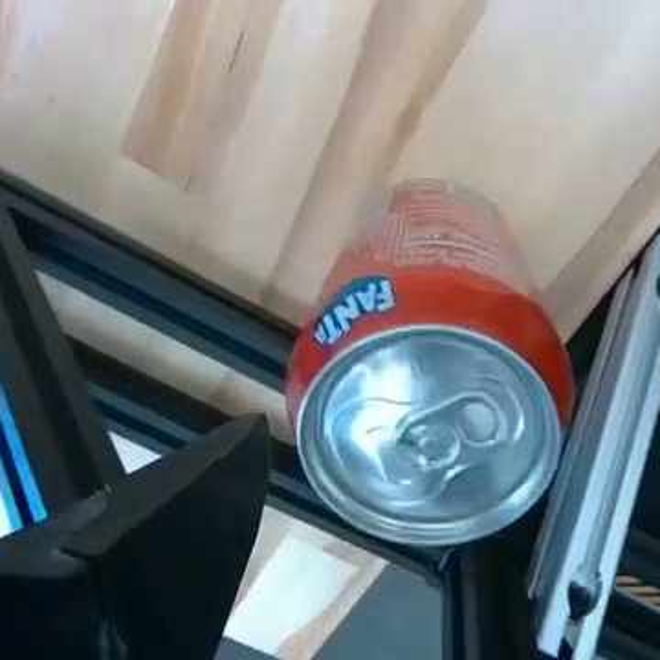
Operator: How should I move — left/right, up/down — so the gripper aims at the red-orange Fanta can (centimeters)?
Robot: For a straight-on approach to the red-orange Fanta can, shift the end effector 0.7 centimeters to the left and 0.3 centimeters up.
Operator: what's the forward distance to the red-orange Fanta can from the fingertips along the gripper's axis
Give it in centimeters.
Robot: The forward offset of the red-orange Fanta can from the gripper's fingertips along the gripper's axis is 1.5 centimeters.
